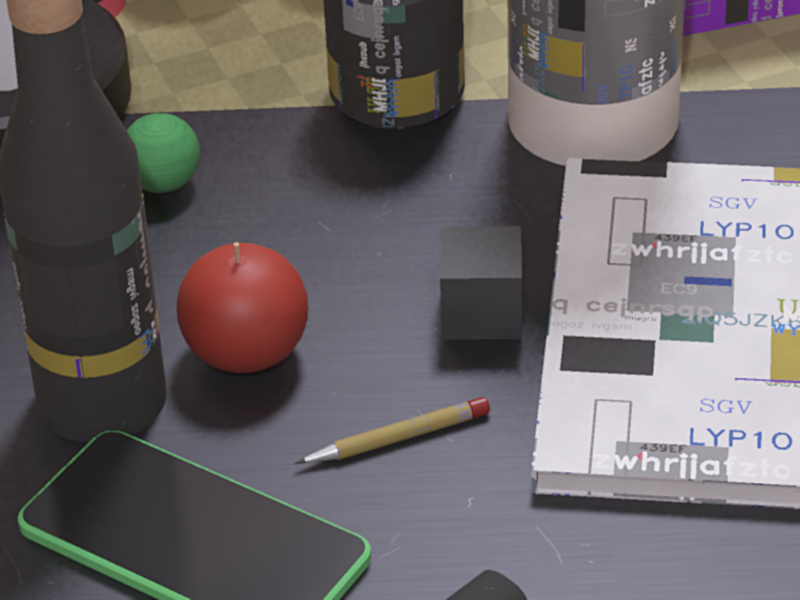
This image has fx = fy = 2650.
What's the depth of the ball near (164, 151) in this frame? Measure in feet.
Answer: about 4.3 feet
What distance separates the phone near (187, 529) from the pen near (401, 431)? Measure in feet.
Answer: about 0.4 feet
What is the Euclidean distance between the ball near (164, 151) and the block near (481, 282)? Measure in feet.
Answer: about 0.6 feet
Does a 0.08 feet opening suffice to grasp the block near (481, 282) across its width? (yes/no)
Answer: no
